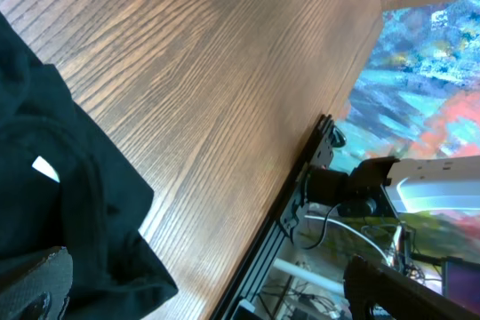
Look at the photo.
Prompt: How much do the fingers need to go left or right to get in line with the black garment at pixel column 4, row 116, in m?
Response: Left by 0.14m

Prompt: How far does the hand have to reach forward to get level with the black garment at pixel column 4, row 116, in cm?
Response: 12cm

